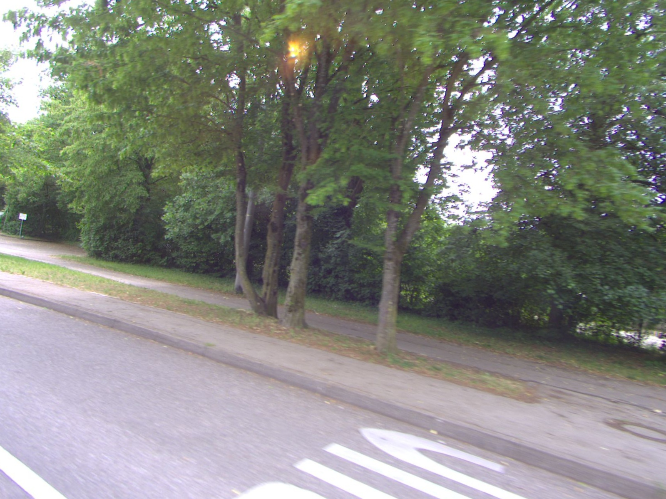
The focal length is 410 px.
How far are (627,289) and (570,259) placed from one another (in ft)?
4.87

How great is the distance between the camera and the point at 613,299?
34.8 ft

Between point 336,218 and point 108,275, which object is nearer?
point 108,275

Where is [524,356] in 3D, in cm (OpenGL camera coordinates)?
(503, -272, -1103)

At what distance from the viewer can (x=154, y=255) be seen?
70.9 feet

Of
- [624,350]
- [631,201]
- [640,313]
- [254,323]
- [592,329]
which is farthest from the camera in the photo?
[592,329]

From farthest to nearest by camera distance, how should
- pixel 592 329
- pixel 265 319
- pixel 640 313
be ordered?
1. pixel 592 329
2. pixel 640 313
3. pixel 265 319

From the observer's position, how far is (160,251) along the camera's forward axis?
72.3 feet

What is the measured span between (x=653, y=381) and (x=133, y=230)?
2160cm

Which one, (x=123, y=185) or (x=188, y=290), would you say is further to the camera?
(x=123, y=185)

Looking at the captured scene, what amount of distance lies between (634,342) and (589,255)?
4958mm

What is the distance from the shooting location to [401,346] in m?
9.18

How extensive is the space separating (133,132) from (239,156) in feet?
8.15

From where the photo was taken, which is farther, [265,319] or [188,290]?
[188,290]

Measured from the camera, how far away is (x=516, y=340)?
12.8 metres

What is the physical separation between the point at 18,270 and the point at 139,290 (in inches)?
132

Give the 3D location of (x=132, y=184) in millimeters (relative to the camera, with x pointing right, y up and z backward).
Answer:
(-9661, 3041, -19466)

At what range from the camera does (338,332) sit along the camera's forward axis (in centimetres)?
980

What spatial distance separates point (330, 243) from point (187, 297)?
275 inches

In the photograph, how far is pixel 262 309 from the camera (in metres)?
9.83

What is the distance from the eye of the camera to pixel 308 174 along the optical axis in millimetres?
7469

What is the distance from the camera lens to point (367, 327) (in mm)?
12041

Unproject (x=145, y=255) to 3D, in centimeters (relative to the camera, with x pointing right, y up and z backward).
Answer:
(-993, -30, -2126)
